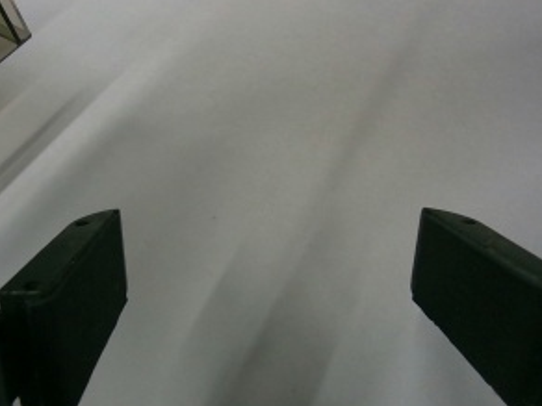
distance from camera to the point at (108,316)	3.4 inches
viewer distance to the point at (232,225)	6.1 inches
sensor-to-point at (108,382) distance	4.8 inches
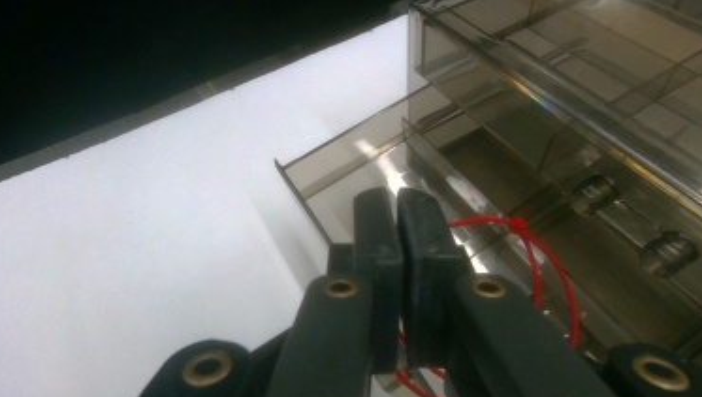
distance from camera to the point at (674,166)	4.3 inches
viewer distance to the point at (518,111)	5.8 inches
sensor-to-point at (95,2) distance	12.0 inches
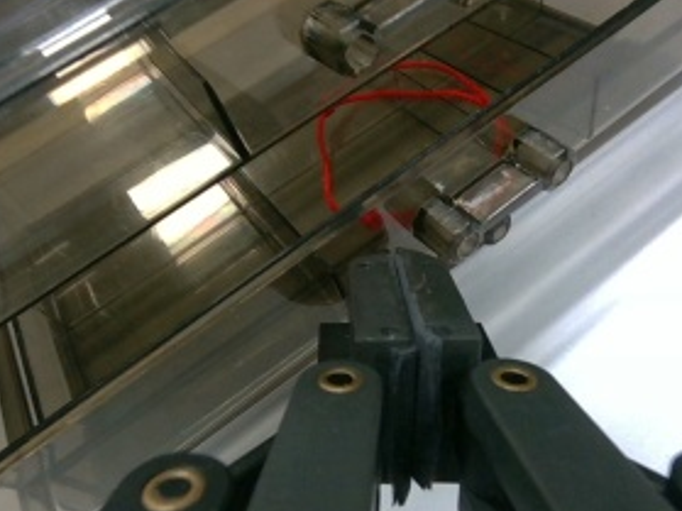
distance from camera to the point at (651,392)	5.0 inches
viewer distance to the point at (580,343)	5.4 inches
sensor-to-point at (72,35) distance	3.0 inches
